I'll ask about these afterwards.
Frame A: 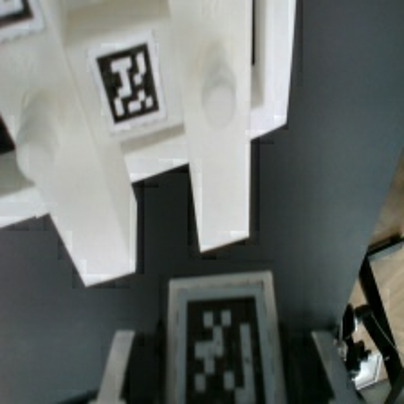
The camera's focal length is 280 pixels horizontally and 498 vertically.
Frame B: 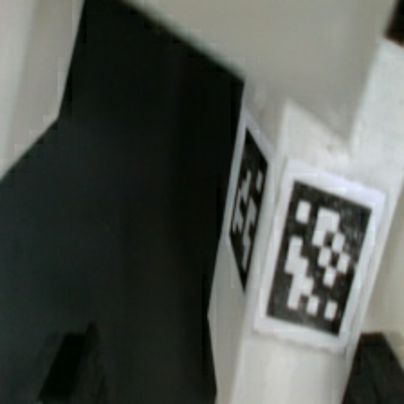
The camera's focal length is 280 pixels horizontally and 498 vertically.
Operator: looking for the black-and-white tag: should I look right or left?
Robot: right
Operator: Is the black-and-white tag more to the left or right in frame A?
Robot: left
